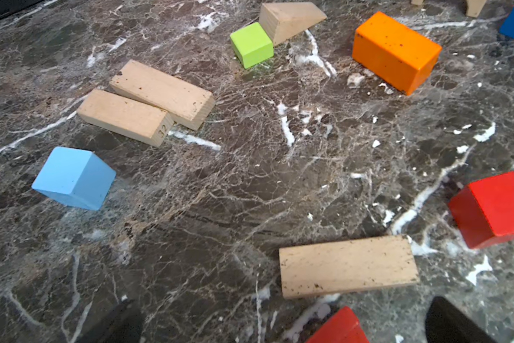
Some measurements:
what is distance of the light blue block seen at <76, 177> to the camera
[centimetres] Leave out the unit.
18.7
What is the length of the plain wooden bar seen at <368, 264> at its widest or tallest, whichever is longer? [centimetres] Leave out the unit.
7.5
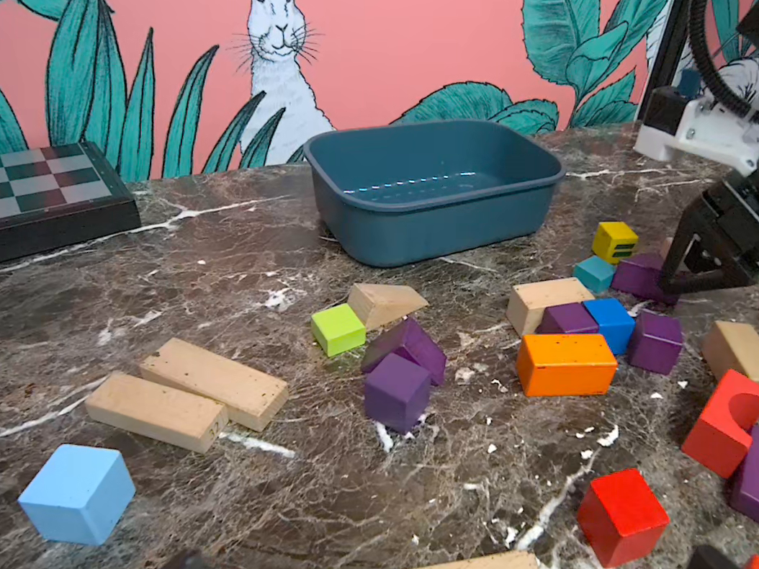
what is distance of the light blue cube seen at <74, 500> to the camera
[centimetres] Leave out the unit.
21.3
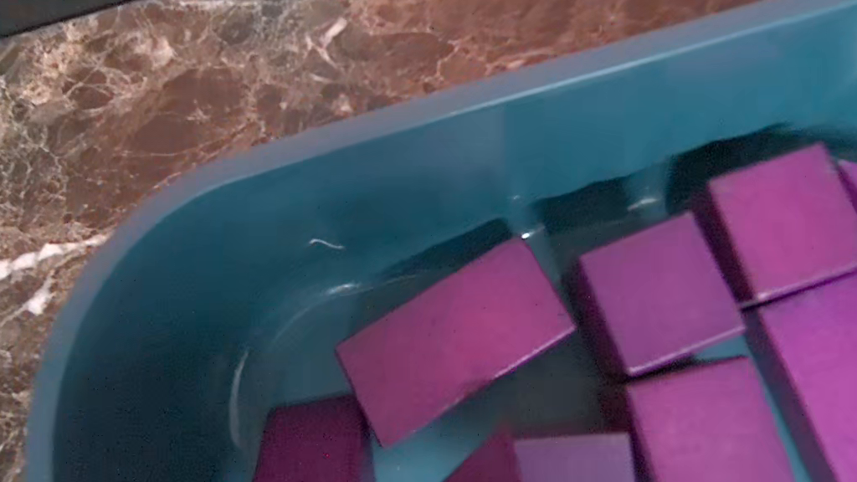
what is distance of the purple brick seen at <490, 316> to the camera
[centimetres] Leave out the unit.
14.9
